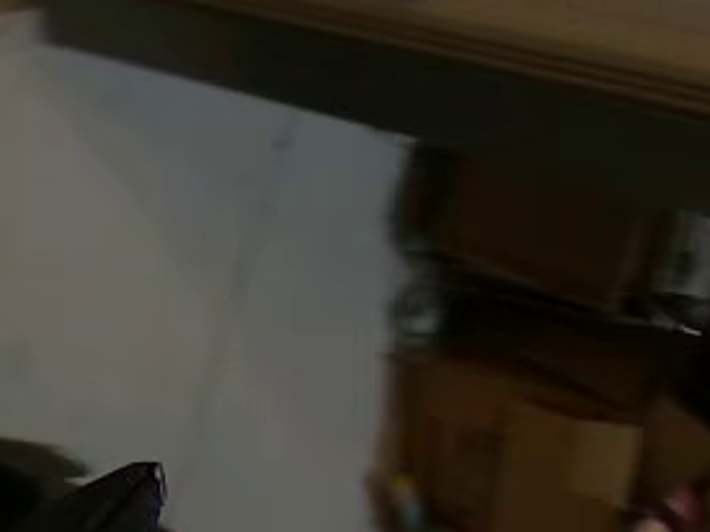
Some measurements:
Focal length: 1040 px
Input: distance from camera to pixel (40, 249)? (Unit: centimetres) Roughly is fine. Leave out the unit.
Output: 85
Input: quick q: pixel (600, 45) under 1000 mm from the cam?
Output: Yes
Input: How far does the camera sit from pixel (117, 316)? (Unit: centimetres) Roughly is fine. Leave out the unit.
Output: 92
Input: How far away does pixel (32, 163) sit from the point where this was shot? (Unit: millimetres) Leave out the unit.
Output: 826
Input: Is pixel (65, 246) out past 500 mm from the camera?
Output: Yes
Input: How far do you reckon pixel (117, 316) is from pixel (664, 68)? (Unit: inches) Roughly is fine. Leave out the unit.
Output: 23
